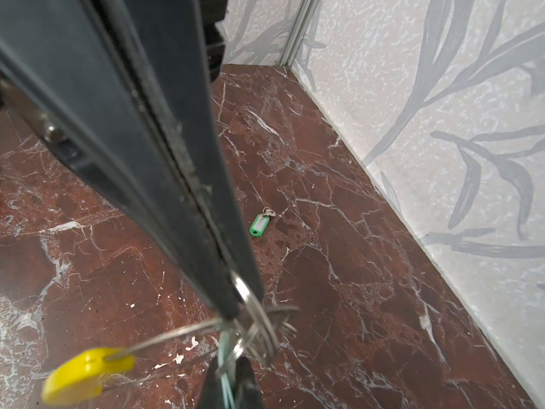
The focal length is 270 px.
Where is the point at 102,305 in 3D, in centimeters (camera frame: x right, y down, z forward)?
(-20.7, 11.6, 29.4)

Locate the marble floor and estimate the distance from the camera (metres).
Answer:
[392,305], 0.469 metres

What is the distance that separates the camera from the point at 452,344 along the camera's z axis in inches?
18.61

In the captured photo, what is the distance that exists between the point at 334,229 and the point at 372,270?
89 millimetres

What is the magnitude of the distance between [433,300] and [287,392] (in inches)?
12.37

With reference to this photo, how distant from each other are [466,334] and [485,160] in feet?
0.88

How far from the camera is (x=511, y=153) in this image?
49.3 cm

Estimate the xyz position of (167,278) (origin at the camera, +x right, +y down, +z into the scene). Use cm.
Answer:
(-14.3, 9.5, 34.4)

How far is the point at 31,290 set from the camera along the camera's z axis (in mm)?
271

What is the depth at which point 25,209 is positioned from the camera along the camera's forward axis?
315mm

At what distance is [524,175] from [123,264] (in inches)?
23.84

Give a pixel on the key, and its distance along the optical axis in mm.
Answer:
(228,381), 77 mm

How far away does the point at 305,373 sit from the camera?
35.2 cm

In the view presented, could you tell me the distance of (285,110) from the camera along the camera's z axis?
679 millimetres

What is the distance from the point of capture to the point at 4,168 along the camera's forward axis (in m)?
0.33

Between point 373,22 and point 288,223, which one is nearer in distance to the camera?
point 288,223

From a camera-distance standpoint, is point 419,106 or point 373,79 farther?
point 373,79

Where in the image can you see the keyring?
(169,335)

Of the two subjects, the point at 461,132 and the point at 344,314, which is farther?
the point at 461,132

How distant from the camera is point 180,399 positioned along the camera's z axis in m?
0.28
